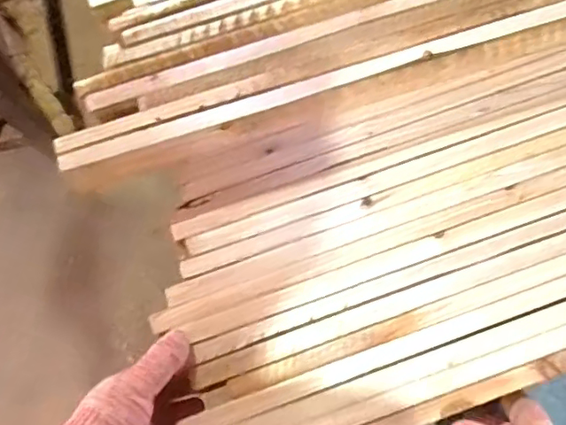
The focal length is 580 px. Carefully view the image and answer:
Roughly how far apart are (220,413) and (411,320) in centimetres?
17.4

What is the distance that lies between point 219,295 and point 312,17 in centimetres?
26.6

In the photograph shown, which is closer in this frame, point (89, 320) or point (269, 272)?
point (269, 272)

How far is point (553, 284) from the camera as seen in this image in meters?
0.483

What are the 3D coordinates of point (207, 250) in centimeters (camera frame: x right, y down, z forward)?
(-6.6, 3.3, 51.1)

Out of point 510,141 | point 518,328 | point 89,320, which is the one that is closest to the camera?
point 518,328

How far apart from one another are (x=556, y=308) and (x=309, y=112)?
26.9 cm

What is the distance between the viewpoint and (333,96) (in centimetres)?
50.8

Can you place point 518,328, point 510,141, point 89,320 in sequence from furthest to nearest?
point 89,320 → point 510,141 → point 518,328

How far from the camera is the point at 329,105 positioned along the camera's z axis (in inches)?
20.10

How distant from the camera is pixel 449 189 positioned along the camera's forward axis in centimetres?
52.1

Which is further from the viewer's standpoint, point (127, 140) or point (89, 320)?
point (89, 320)

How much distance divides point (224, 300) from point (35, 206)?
3.405 feet

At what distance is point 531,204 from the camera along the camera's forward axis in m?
0.509

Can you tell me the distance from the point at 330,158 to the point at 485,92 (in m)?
0.164

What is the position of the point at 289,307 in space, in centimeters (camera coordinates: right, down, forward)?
(0.5, 8.1, 49.0)

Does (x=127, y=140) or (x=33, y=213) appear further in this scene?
(x=33, y=213)

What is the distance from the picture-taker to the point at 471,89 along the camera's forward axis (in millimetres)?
543

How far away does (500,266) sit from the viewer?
0.493m

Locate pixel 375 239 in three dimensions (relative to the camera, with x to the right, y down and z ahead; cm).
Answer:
(8.1, 2.4, 50.6)

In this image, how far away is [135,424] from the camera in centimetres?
42.9

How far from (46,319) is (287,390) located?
41.04 inches

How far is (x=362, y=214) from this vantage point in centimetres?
51.4
